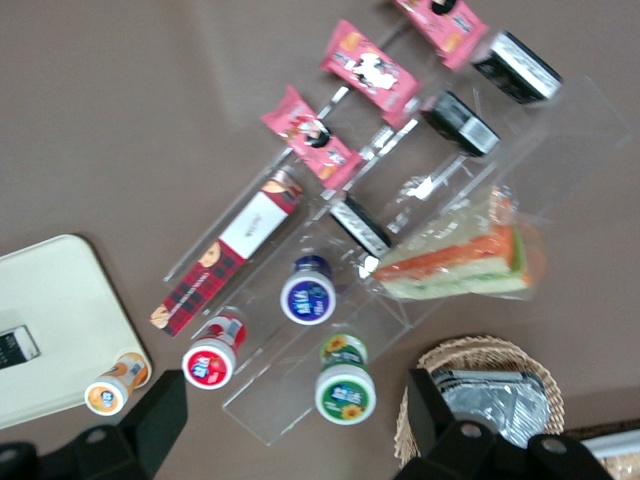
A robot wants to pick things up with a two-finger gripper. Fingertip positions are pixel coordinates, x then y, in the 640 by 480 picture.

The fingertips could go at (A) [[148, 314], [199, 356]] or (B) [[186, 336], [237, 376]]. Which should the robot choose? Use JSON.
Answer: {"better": "B", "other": "finger_hits_object"}

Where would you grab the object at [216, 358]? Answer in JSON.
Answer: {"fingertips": [[187, 335], [246, 366]]}

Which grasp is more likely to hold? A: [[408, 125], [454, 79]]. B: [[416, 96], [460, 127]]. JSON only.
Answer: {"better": "A", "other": "finger_hits_object"}

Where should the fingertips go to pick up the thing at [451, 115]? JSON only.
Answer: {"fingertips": [[438, 146], [473, 105]]}

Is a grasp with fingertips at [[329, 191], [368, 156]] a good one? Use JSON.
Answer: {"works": false, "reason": "off_balance"}

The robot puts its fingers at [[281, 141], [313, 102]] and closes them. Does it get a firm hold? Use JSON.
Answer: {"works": true}

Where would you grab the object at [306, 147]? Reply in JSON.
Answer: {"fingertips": [[293, 159], [331, 119]]}

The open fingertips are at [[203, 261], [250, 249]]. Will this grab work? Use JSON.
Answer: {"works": false, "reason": "too_narrow"}

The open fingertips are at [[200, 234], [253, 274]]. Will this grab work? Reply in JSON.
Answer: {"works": true}

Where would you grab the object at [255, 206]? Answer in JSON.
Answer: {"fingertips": [[207, 238], [245, 271]]}

